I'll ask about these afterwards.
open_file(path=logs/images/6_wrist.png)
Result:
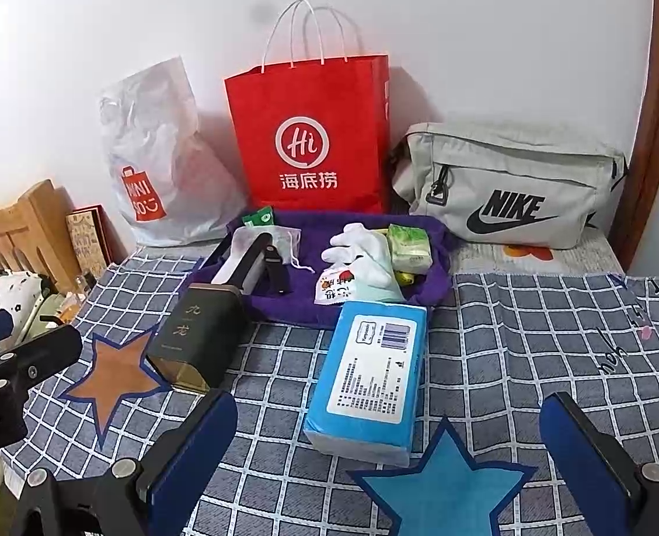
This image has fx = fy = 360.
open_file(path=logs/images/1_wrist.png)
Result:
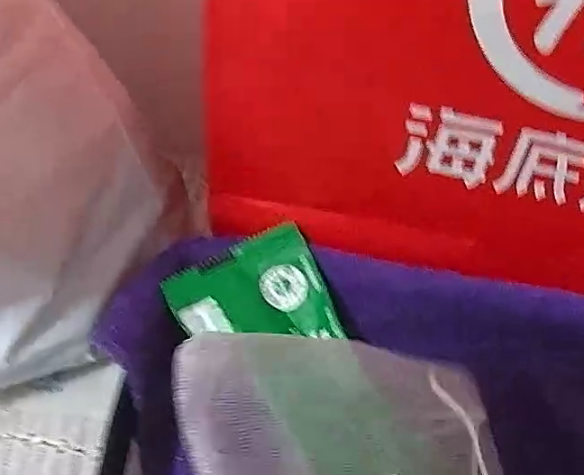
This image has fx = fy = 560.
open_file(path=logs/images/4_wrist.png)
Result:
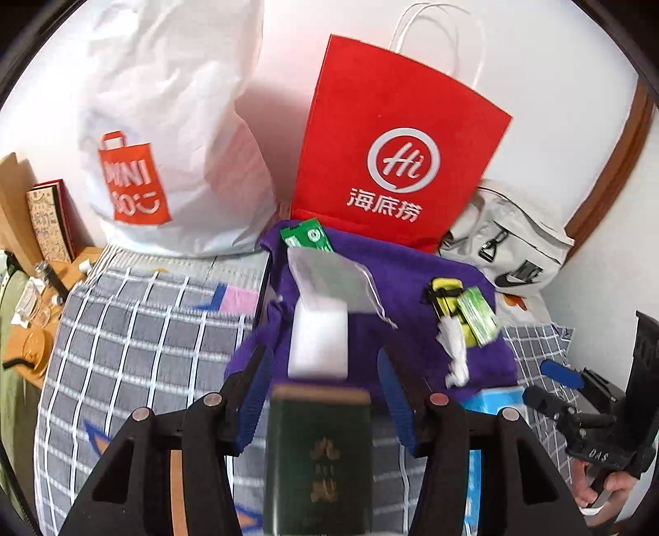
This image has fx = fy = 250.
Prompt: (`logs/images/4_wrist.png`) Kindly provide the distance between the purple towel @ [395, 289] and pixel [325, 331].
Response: ~148 millimetres.

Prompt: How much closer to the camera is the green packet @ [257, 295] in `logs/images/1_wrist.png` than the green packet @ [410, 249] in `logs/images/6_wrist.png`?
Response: 261 millimetres.

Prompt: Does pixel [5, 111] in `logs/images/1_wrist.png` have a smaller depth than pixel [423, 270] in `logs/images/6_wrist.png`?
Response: Yes.

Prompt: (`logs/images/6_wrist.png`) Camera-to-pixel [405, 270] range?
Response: ~447 millimetres.

